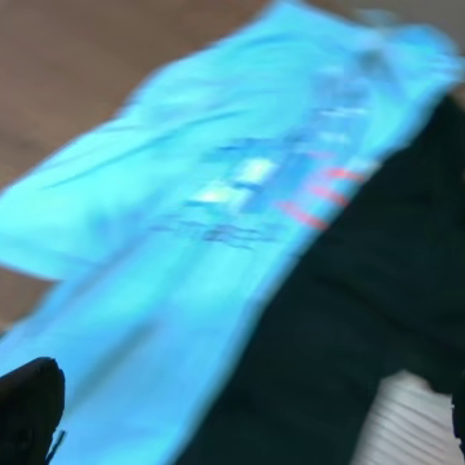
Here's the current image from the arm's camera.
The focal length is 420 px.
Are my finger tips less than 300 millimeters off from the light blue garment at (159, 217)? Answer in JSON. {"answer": true}
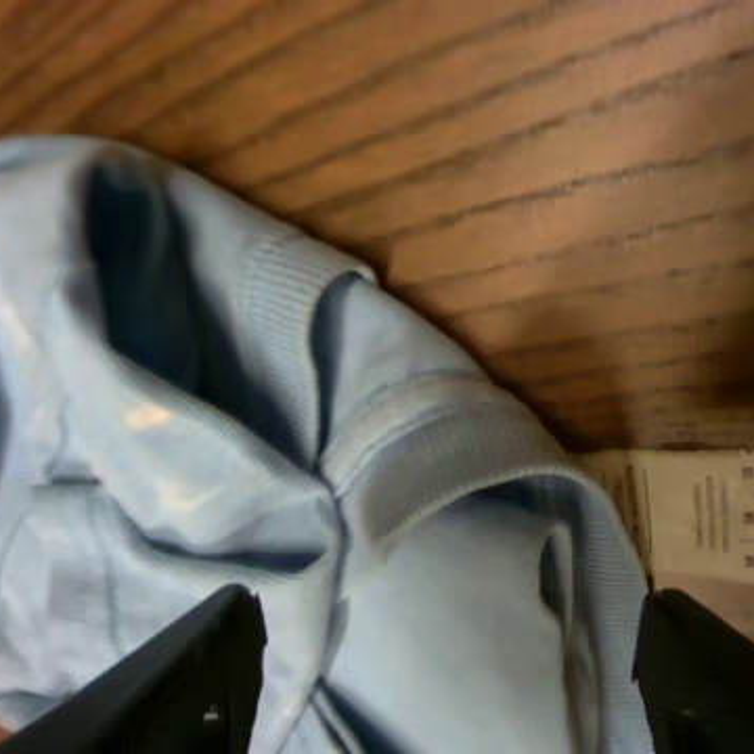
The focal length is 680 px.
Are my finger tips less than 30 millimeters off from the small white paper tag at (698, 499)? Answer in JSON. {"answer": false}
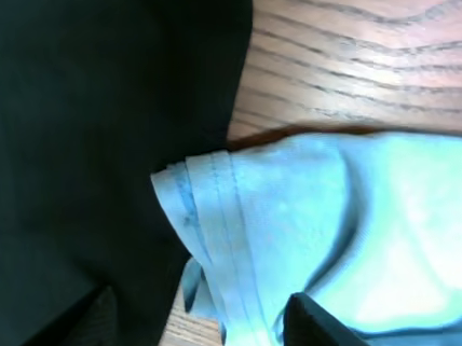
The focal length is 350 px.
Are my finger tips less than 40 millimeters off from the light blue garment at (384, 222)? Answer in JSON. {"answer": false}
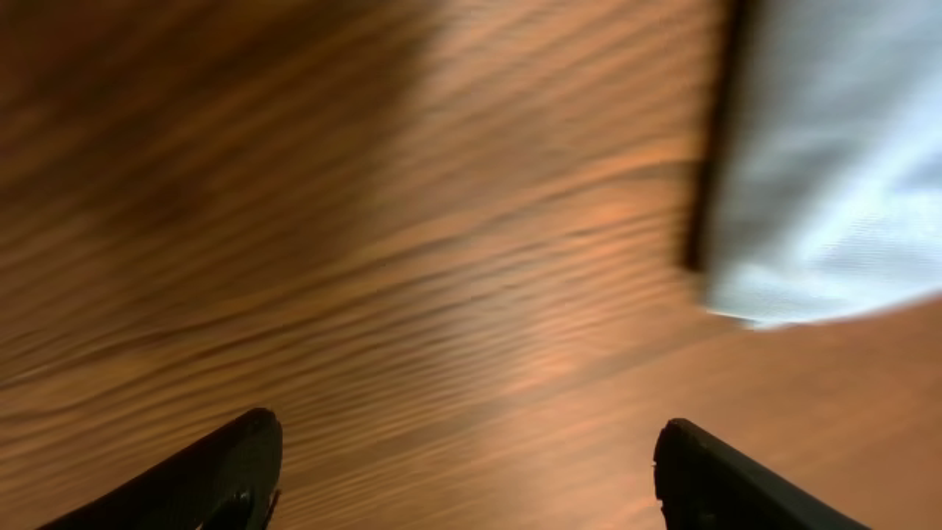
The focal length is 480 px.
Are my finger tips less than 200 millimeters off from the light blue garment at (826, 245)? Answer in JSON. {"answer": true}
